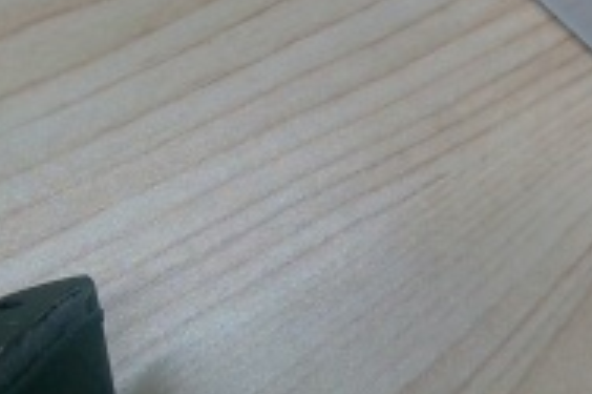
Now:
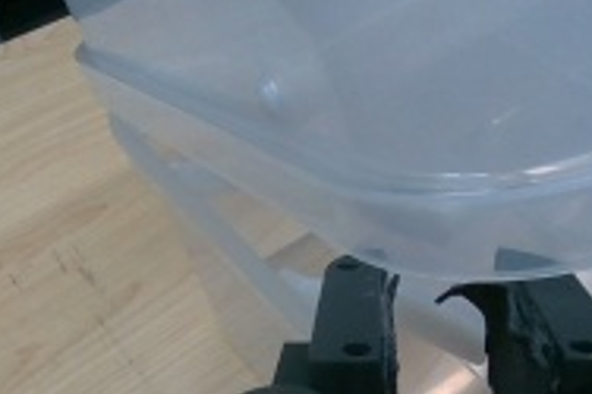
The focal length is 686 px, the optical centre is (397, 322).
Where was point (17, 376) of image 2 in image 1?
out of view
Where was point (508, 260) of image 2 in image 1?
moved
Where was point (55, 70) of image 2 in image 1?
out of view
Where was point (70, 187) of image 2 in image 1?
out of view
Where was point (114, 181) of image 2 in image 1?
out of view
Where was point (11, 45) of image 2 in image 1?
out of view
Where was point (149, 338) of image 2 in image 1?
out of view
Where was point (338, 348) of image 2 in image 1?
on the gripper
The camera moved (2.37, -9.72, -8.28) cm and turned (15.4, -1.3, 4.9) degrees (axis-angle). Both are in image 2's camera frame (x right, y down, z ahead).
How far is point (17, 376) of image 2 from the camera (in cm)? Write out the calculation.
Same point in image 1: out of view, so can't triangulate
Depth by eye ≈ 26.9 cm
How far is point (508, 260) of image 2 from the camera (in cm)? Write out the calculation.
Same point in image 1: it moved, so can't triangulate
Depth by eye ≈ 10.1 cm
